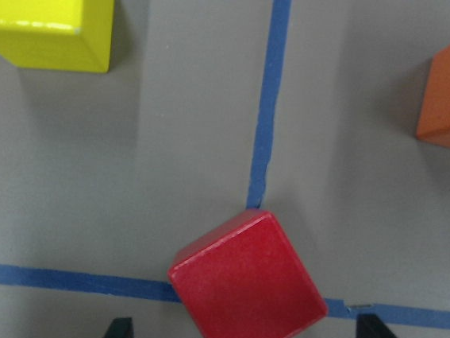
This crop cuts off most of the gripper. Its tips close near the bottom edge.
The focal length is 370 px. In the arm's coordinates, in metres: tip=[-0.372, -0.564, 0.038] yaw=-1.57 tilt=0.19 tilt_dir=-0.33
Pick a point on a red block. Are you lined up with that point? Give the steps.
Red block: at (247, 290)
Going straight down, the gripper lands at: (241, 324)
Error right in the picture ≈ 0.000 m
Error up in the picture ≈ 0.017 m
Picture right, in the arm's axes = (cos(yaw), sin(yaw)) = (cos(-1.57), sin(-1.57)) = (0.001, -1.000)
Picture up, in the arm's axes = (-sin(yaw), cos(yaw)) = (1.000, 0.001)
Move = error right × picture right + error up × picture up = 0.000 × (0.001, -1.000) + 0.017 × (1.000, 0.001) = (0.017, 0.000) m
Goal = tip + move = (-0.372, -0.564) + (0.017, 0.000) = (-0.355, -0.564) m
Length of the move = √(0.017² + 0.000²) = 0.017 m
Lined up (within 0.02 m)? 0.017 < 0.02, so yes
